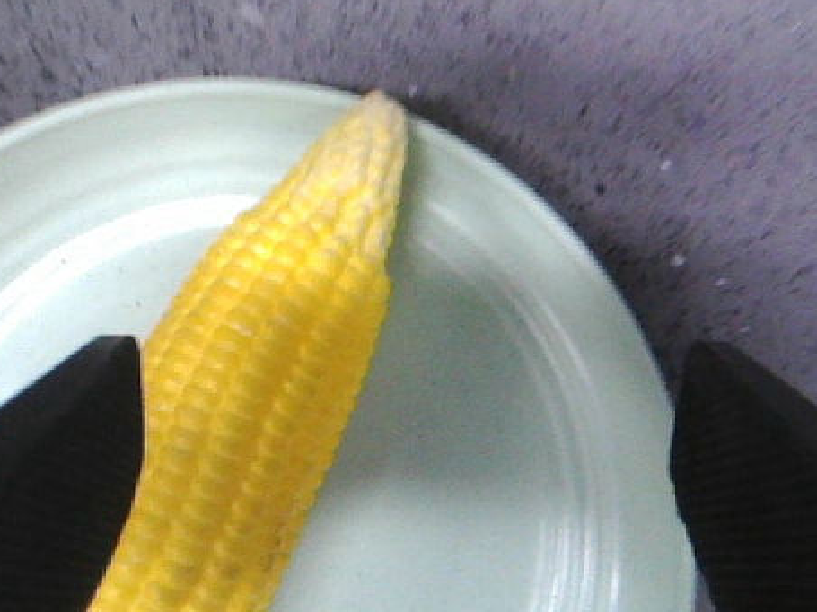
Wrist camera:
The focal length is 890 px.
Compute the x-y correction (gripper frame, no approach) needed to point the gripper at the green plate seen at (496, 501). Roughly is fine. right 0.02 metres / down 0.07 metres
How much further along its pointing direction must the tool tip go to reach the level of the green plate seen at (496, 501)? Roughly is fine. around 0.06 metres
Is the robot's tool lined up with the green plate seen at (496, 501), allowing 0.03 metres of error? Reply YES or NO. NO
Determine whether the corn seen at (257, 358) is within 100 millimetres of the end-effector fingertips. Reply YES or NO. YES
